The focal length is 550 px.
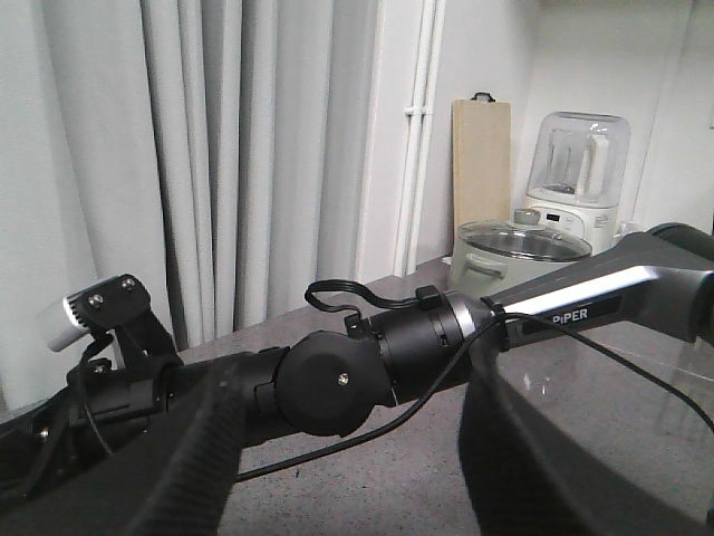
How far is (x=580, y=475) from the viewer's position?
3.00 inches

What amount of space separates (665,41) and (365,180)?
785mm

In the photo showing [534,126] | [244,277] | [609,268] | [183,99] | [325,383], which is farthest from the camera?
[534,126]

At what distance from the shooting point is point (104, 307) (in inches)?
11.84

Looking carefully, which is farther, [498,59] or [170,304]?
[498,59]

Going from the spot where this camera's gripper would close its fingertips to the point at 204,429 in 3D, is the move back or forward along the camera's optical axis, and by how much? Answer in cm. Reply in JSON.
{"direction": "back", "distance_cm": 3.2}

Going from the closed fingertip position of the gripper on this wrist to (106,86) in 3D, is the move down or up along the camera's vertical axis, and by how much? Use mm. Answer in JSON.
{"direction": "up", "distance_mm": 219}

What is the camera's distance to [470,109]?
124.8cm

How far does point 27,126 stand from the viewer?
55.9cm

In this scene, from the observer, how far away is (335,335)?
1.020 feet

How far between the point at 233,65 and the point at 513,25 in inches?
32.62

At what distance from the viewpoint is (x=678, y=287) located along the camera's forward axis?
31.3 centimetres

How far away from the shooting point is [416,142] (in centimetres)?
112.8

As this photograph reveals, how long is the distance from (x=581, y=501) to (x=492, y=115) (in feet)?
4.38

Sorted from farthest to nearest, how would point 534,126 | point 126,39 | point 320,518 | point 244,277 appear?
point 534,126 > point 244,277 > point 126,39 > point 320,518

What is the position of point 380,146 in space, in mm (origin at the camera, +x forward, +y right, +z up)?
(1060, 45, 191)

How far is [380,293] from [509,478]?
1006 mm

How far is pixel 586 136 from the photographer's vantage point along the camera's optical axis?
4.173 feet

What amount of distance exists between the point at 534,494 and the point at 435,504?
1.669 ft

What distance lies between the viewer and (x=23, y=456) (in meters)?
0.30

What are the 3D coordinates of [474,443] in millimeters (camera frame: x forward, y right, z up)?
(105, 22, -38)

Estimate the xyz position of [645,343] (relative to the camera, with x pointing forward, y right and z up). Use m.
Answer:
(0.921, 0.477, -0.162)

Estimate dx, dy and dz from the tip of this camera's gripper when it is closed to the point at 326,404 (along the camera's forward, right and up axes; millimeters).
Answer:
(183, -17, -53)

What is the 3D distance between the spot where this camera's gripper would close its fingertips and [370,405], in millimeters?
194

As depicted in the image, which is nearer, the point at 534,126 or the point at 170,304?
the point at 170,304

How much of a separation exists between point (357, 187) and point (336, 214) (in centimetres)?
7.0

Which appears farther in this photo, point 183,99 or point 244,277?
point 244,277
